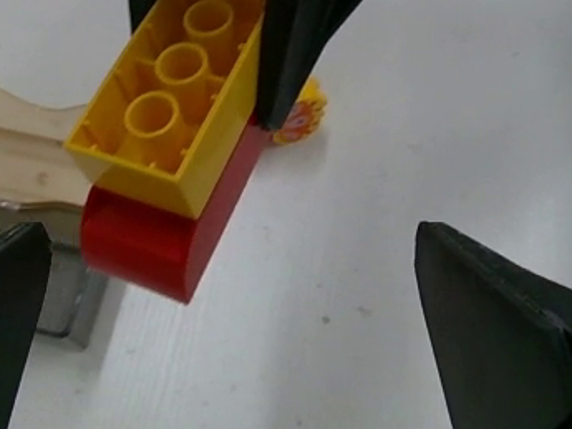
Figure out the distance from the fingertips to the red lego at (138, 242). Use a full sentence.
The separation between the fingertips and the red lego at (138, 242) measures 1.0 inches.
